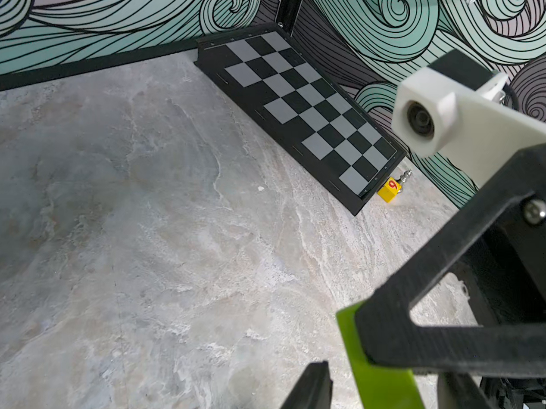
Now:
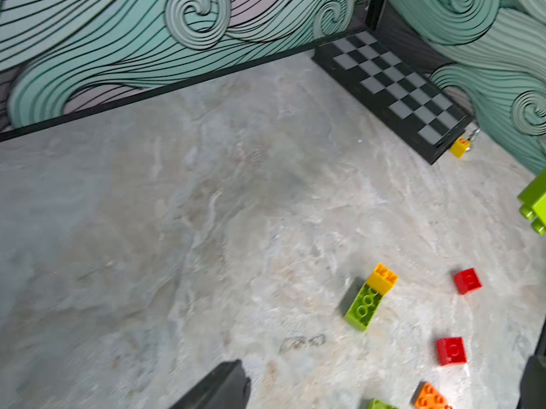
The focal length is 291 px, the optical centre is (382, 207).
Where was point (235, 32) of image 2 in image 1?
[50, 16]
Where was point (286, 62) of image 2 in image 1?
[151, 67]
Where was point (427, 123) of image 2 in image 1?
[350, 165]
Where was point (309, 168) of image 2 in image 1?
[176, 241]
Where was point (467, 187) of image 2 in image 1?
[397, 240]
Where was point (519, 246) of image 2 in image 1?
[451, 310]
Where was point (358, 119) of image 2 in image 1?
[261, 156]
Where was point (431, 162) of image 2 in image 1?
[354, 213]
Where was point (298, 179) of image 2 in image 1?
[156, 262]
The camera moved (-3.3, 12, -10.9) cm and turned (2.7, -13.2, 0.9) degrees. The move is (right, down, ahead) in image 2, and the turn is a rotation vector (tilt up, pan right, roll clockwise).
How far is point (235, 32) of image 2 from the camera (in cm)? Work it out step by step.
Match in image 1: (50, 16)
Lens distortion: small, but non-square pixels can throw off triangulation
Depth by eye ≈ 55.3 cm
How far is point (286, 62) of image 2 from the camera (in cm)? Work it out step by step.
Match in image 1: (151, 67)
Lens distortion: small, but non-square pixels can throw off triangulation
Depth by eye ≈ 62.1 cm
